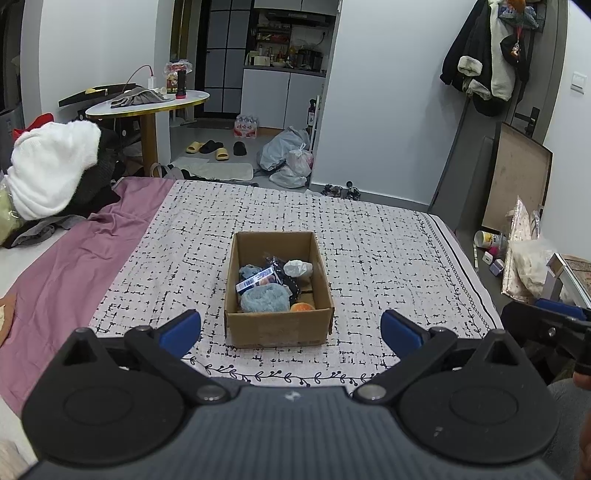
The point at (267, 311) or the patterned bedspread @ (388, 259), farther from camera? patterned bedspread @ (388, 259)
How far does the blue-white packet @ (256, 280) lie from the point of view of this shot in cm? 46.4
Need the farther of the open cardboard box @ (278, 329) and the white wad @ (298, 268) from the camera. white wad
